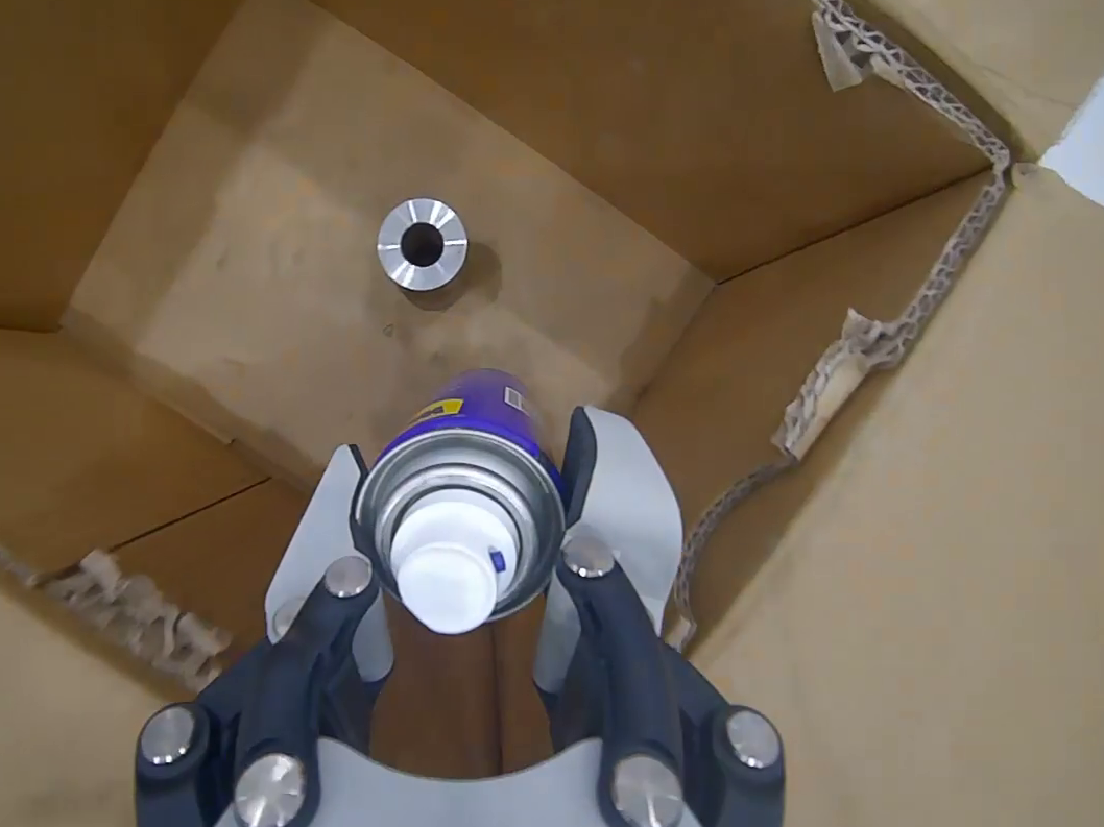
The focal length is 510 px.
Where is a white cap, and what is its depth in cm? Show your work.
Pixel: (453, 546)
Edges: (398, 525), (503, 590)
Span in pixels = sqrt((503 - 398)^2 + (590 - 525)^2) = 123 px
True span ≈ 2.1 cm
Distance = focal length * true span / span in pixels = 510 * 2.1 / 123 = 8.7 cm
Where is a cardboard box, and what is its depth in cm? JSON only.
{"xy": [151, 145], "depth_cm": 25.7}
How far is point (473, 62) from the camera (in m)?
0.22
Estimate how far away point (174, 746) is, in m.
0.07
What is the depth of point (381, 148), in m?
0.26
